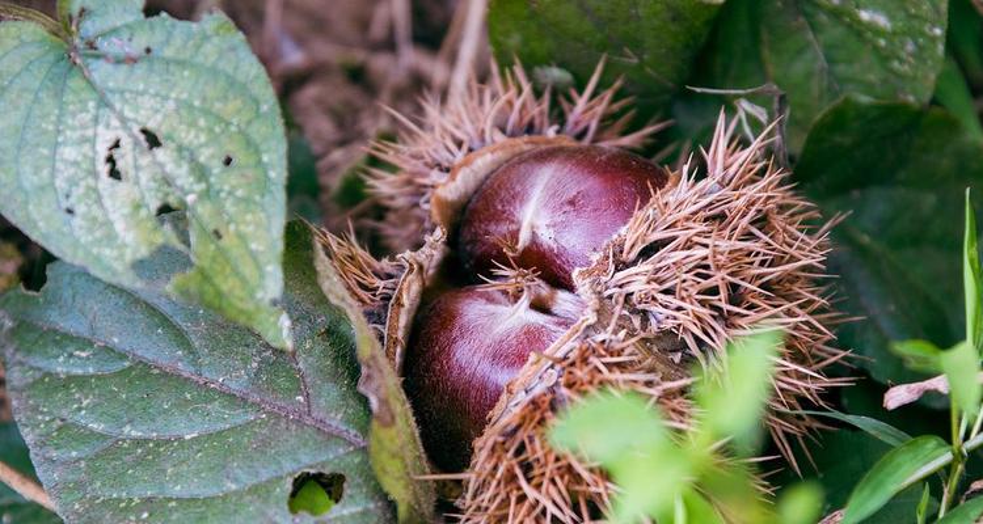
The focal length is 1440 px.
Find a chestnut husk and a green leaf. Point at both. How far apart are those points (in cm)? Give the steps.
Chestnut husk: at (628, 290), depth ≈ 20.7 cm
Green leaf: at (865, 426), depth ≈ 20.8 cm
Difference across the image ≈ 4.0 cm
Depth difference = 20.8 - 20.7 = 0.1 cm
Straight-line distance = sqrt(difference across the image^2 + depth difference^2) = sqrt(4.0^2 + 0.1^2) = 4.0 cm
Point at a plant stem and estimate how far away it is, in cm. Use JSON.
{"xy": [956, 456], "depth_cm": 19.7}
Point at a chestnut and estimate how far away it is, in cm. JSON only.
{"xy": [555, 208], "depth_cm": 22.1}
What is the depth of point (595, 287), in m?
0.209
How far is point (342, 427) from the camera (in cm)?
21.7
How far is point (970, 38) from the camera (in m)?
0.281
